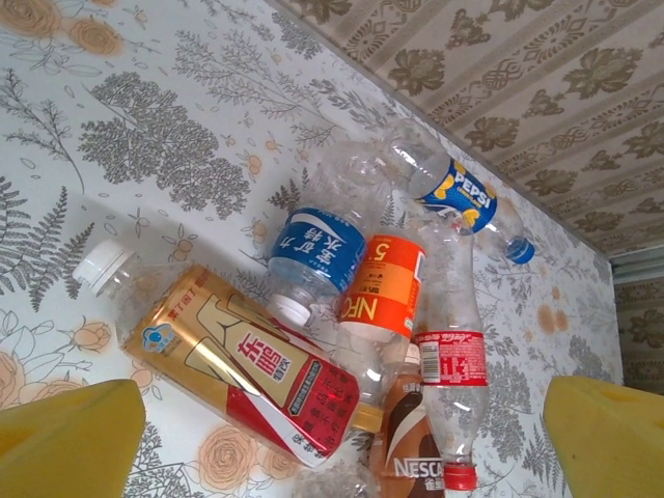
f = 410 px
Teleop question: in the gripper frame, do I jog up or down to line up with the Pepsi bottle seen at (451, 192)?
down

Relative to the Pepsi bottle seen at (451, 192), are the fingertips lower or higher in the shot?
lower

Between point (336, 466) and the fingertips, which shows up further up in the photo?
the fingertips

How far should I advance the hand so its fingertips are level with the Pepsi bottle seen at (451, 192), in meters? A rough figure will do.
about 0.31 meters

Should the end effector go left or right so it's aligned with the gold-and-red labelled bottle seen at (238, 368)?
left

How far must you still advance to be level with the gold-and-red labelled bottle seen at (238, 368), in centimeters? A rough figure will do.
about 10 centimeters

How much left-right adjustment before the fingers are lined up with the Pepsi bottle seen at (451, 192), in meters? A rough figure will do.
0.11 meters to the right

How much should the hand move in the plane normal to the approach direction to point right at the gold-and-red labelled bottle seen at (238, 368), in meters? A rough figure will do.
0.06 meters to the left, then 0.08 meters down

